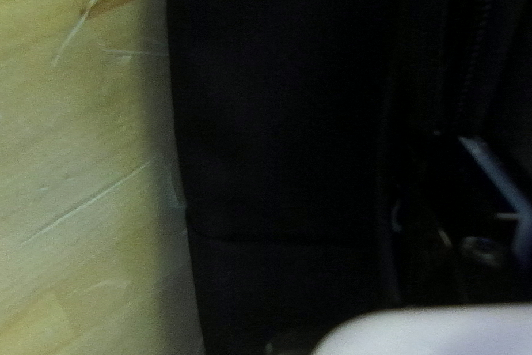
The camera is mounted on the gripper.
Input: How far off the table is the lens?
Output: 7.7 inches
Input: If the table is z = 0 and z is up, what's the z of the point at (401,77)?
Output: 4.0 inches
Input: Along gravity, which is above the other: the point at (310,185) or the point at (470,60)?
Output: The point at (470,60)
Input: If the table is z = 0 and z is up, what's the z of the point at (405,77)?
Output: 4.0 inches
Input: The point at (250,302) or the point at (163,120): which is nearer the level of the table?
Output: The point at (163,120)
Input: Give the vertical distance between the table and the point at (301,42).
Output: 2.3 inches
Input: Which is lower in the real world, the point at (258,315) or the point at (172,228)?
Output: The point at (172,228)
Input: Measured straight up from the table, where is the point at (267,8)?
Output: 1.9 inches
